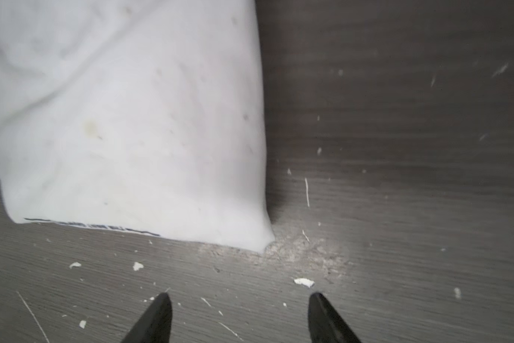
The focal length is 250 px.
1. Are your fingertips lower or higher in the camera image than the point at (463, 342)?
The fingertips are higher in the camera image.
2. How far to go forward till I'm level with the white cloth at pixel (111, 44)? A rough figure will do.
I'd say 8 cm.
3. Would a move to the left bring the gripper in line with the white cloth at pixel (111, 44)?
Yes.
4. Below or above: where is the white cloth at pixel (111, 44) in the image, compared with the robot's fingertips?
The white cloth at pixel (111, 44) appears above the robot's fingertips in the image.
